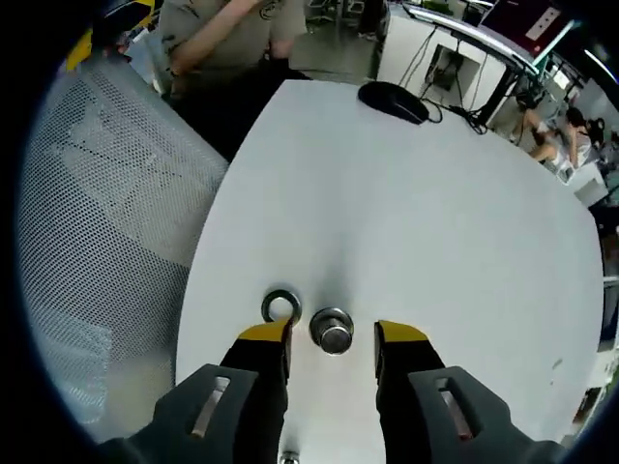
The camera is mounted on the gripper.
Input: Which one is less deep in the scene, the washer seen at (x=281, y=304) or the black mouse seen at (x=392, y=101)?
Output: The washer.
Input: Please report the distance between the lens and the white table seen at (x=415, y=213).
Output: 20.4 cm.
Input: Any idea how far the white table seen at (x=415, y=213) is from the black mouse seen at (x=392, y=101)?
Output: 16.9 cm.
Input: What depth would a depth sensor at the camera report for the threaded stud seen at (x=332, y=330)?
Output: 10.3 cm.
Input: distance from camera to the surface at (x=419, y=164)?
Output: 22.7 cm.
